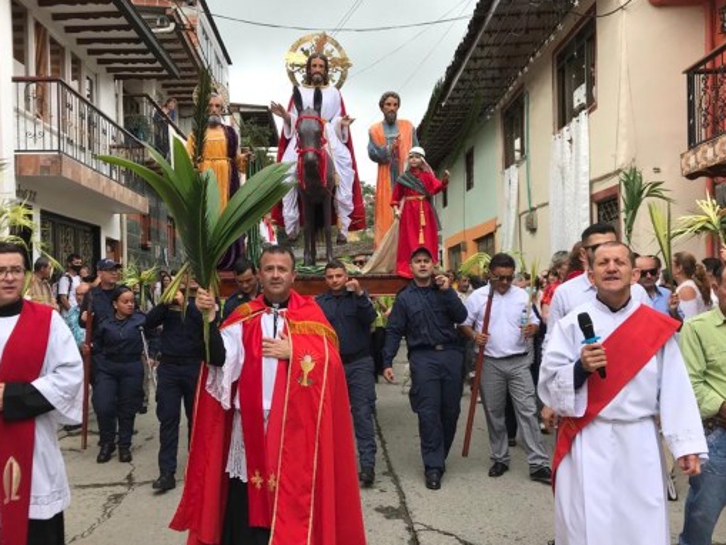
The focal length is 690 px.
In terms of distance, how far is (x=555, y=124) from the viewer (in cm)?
1394

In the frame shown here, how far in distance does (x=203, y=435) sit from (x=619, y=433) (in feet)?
7.47

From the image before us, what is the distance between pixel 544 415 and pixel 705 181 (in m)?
8.45

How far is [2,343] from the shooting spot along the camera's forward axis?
11.0 ft

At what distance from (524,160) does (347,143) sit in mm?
8866

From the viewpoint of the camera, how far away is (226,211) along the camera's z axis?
351cm

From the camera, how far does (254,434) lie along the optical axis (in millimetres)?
3827

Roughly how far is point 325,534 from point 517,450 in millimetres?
3845

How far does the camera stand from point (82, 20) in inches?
508

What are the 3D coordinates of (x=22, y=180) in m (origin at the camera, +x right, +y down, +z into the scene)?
(-5.66, -1.52, 11.53)

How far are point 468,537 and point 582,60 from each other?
10319 mm

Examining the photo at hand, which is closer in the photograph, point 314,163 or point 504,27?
point 314,163

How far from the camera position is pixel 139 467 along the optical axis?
21.7 feet

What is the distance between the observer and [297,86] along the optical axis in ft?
25.6

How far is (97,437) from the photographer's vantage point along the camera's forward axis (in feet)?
26.1

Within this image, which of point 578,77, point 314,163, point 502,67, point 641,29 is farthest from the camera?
point 502,67

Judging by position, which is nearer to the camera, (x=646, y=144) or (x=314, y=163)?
(x=314, y=163)

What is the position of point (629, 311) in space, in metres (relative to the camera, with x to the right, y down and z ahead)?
(1.27, 0.19, 3.30)

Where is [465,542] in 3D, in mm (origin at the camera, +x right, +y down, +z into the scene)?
(676, 1781, 4530)

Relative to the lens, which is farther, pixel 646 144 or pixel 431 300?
pixel 646 144

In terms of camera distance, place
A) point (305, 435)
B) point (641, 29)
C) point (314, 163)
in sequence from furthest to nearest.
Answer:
point (641, 29) → point (314, 163) → point (305, 435)

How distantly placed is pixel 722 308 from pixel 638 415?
1.00 metres

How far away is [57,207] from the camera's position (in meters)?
12.9
